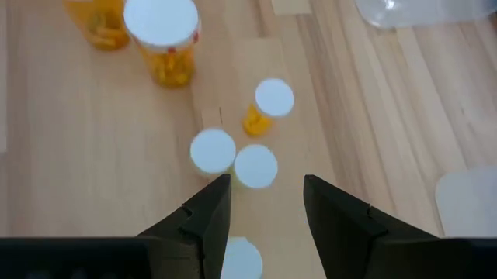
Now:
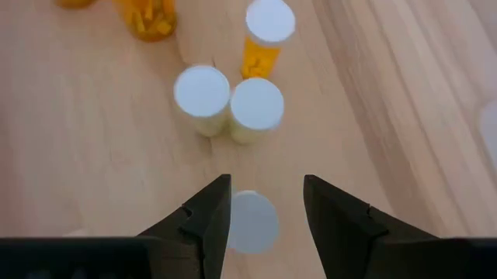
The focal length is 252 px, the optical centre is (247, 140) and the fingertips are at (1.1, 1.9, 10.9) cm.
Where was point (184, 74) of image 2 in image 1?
[200, 134]
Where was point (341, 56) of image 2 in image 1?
[328, 121]
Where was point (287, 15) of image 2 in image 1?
[288, 98]
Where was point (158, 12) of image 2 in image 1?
[178, 64]
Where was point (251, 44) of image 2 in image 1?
[256, 112]
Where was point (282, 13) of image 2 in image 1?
[284, 96]
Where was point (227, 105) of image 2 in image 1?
[231, 163]
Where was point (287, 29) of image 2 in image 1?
[287, 108]
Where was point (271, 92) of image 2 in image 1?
[268, 159]
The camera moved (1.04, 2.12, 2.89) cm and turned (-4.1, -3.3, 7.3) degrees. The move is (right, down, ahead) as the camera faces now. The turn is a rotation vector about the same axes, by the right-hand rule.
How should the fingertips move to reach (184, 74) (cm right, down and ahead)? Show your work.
In image 1: (200, 134)
Lens distortion: small
With the camera's turn undone = (200, 134) rotated by (4.1, 3.3, -7.3) degrees = (213, 121)
Parallax in y = 121 − 74 = 47 px
Pixels from centre = 121 − 140 = -19 px
Depth = (focal length × move down − pixels from centre × move ahead) ÷ parallax = (252 × 2.12 − (-19) × 2.89) ÷ 47 = (534.24 − (-54.91)) ÷ 47 = 589.15 ÷ 47 = 12.5 cm
Right of the camera = (x − centre x) × depth ÷ focal length = (184 − 247) × 12.5 ÷ 252 = -3.1 cm
Down from the camera = (y − centre y) × depth ÷ focal length = (74 − 140) × 12.5 ÷ 252 = -3.3 cm
Offset = (right, down, depth) − fingertips = (-3.1, -3.3, 12.5) − (1.1, 1.9, 10.9) = (-4.2, -5.2, 1.6) cm
Between the fingers? no
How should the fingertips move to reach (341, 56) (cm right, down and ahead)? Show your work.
In image 1: (328, 121)
Lens distortion: small
With the camera's turn undone = (328, 121) rotated by (4.1, 3.3, -7.3) degrees = (341, 91)
Parallax in y = 91 − 56 = 35 px
Pixels from centre = 91 − 140 = -49 px
Depth = (focal length × move down − pixels from centre × move ahead) ÷ parallax = (252 × 2.12 − (-49) × 2.89) ÷ 35 = (534.24 − (-141.61)) ÷ 35 = 675.85 ÷ 35 = 19.3 cm
Right of the camera = (x − centre x) × depth ÷ focal length = (341 − 247) × 19.3 ÷ 252 = 7.2 cm
Down from the camera = (y − centre y) × depth ÷ focal length = (56 − 140) × 19.3 ÷ 252 = -6.4 cm
Offset = (right, down, depth) − fingertips = (7.2, -6.4, 19.3) − (1.1, 1.9, 10.9) = (6.1, -8.3, 8.4) cm
Between the fingers? no
